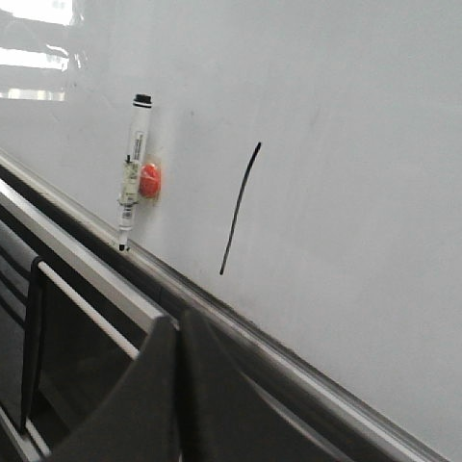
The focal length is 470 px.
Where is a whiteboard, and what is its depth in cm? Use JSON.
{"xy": [355, 264], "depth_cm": 27.3}
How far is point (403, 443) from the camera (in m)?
0.26
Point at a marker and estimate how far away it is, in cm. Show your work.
Location: (140, 125)
Endpoints: (120, 250), (143, 94)
Size in pixels = sqrt((143 - 120)**2 + (250 - 94)**2) = 158 px
Real size ~ 13.6 cm
Depth = focal length * real size / size in pixels = 470 * 13.6 / 158 = 40.5 cm
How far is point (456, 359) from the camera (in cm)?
23.9
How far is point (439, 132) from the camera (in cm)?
23.3
